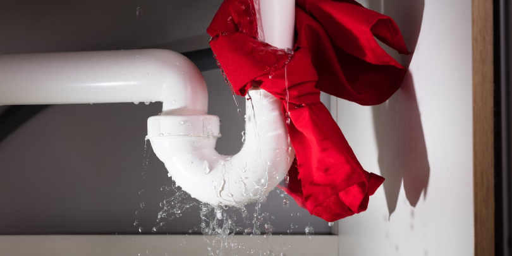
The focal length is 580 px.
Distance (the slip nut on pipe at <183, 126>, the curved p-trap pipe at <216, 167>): 4cm
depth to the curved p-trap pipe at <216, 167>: 48cm
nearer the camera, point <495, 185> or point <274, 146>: point <495, 185>
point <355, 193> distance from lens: 42cm
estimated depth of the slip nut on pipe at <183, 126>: 48cm
